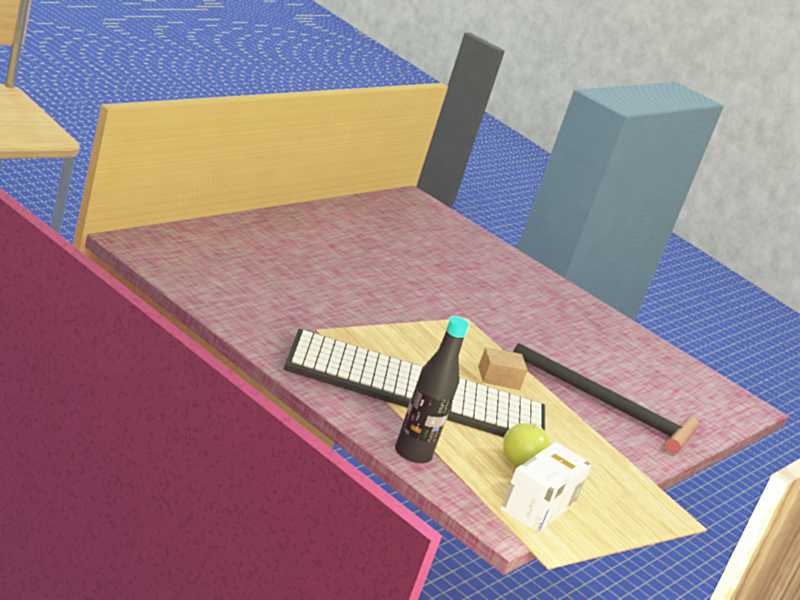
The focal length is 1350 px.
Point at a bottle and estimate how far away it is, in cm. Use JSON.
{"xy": [432, 397], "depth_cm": 197.8}
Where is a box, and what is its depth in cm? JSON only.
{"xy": [546, 486], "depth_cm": 192.5}
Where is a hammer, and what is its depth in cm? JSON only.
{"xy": [614, 399], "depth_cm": 235.1}
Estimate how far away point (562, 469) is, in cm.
197.9
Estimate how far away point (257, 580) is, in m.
1.847
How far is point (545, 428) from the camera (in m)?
2.204
